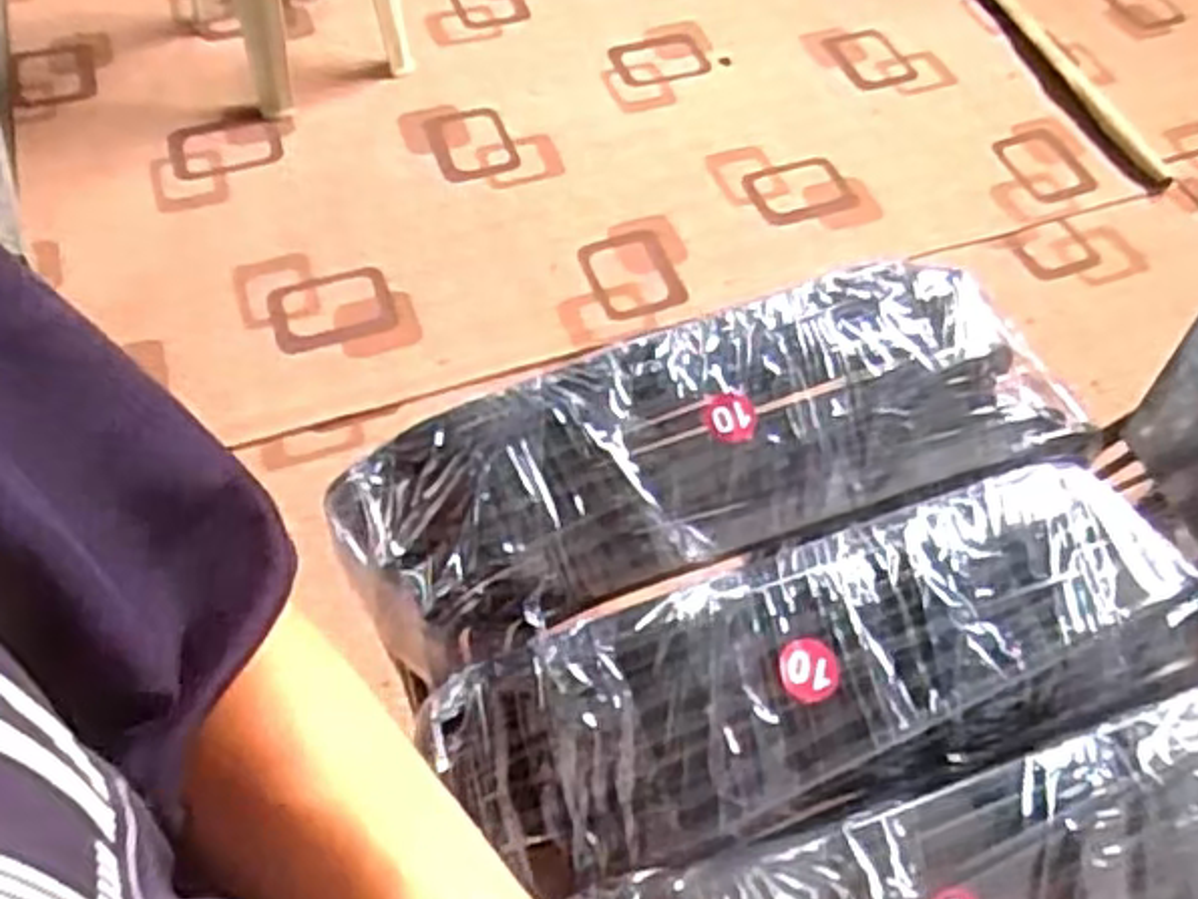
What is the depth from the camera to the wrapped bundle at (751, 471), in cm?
55.3
